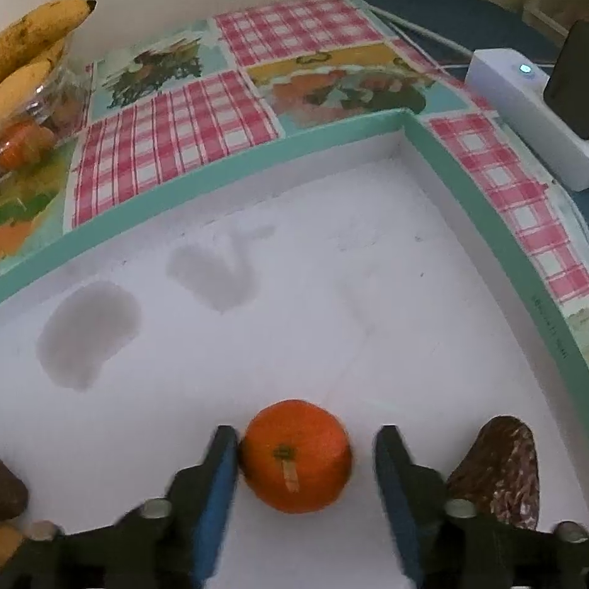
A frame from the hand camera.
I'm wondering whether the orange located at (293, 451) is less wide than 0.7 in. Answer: No
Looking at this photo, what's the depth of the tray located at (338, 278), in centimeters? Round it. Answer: 15 cm
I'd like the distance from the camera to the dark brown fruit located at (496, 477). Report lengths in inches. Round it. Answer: 4 in
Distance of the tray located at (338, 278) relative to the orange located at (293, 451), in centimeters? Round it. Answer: 7 cm
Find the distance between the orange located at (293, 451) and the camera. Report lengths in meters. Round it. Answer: 0.10 m
